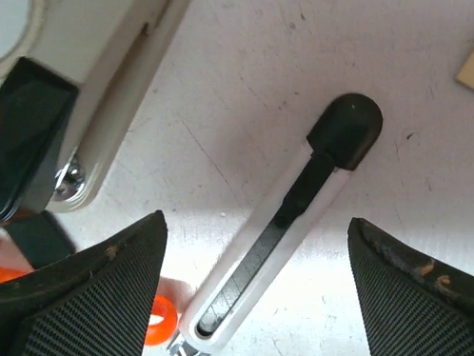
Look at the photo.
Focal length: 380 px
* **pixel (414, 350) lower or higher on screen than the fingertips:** Lower.
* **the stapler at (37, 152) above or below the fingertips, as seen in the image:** Above.
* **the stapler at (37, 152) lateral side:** Left.
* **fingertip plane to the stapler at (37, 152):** 12 millimetres.
